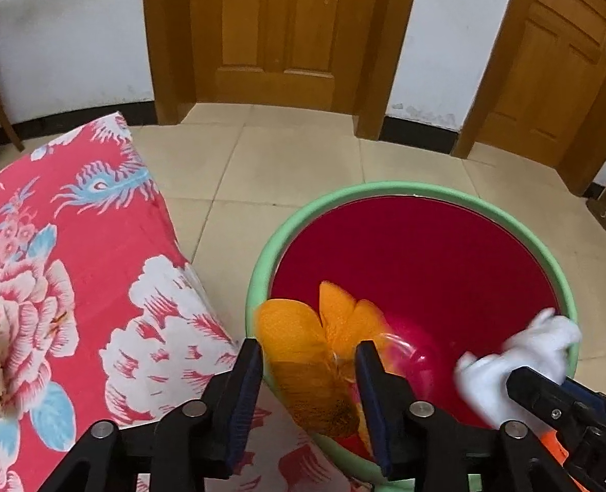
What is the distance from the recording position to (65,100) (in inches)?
44.24

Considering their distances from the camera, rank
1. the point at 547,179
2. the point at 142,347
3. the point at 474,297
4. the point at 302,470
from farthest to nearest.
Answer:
the point at 547,179, the point at 474,297, the point at 142,347, the point at 302,470

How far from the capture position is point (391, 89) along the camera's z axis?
1101 millimetres

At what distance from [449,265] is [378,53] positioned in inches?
40.12

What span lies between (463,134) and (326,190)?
2.328 ft

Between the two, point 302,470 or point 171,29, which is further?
point 171,29

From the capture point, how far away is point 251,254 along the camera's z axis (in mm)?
873

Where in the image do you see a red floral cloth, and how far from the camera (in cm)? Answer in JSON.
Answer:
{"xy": [77, 244], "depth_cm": 17.7}

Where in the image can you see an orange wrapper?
(304, 342)

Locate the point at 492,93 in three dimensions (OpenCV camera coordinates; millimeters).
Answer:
(773, -649, 1040)

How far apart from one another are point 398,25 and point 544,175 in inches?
46.39

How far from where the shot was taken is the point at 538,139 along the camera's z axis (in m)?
1.331

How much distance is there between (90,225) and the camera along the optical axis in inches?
7.42

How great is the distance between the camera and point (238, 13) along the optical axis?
1062 mm

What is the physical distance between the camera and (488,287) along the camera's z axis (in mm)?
281

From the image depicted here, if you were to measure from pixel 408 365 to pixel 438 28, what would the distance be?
3.710ft

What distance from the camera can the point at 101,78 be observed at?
3.536 feet

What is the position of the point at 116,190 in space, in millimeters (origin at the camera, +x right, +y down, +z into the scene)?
(-143, -44, 211)

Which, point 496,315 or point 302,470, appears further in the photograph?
point 496,315
